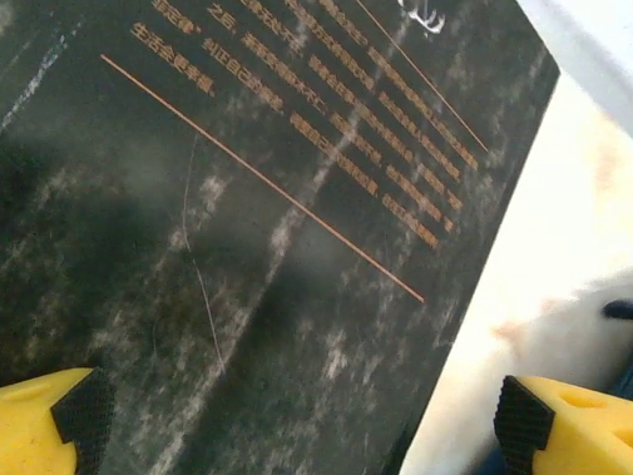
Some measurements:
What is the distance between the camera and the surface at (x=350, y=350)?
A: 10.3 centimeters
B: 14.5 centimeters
B
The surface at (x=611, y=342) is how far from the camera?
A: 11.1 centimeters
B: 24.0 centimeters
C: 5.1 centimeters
B
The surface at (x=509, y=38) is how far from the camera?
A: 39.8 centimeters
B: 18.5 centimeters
B
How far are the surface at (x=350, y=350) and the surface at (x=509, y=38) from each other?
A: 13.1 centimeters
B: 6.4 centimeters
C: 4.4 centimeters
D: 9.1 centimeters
A
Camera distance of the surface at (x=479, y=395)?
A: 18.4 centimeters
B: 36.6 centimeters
A
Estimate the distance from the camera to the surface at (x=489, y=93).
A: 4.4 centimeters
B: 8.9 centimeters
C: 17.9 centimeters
C
